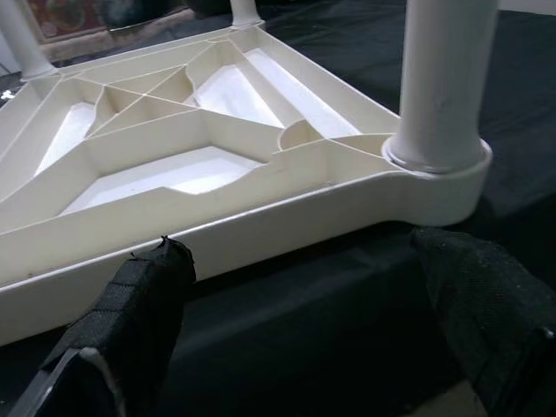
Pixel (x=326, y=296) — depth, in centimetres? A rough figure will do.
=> It's about 17 cm away.
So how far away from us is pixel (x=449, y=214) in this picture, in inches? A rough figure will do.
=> Pixel (x=449, y=214) sits about 7 in away.
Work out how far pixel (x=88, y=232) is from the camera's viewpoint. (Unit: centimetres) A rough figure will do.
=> I'd estimate 20 cm.
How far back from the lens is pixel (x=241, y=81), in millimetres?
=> It's roughly 422 mm from the lens.
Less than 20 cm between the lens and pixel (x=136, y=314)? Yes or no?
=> Yes
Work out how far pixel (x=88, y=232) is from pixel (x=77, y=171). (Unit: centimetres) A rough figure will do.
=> ~10 cm
